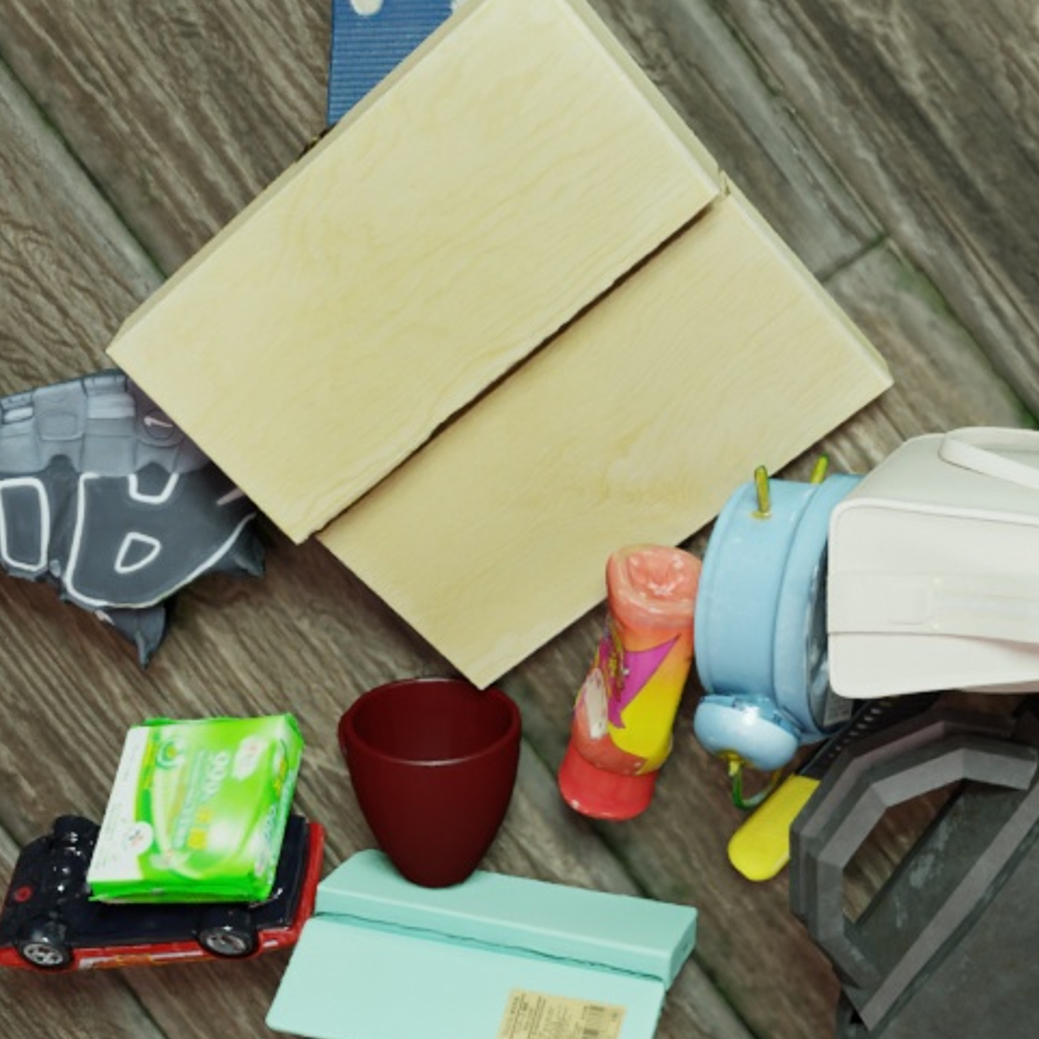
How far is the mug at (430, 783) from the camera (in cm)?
99.5
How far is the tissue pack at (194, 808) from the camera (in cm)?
102.2
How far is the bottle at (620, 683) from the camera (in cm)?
93.4
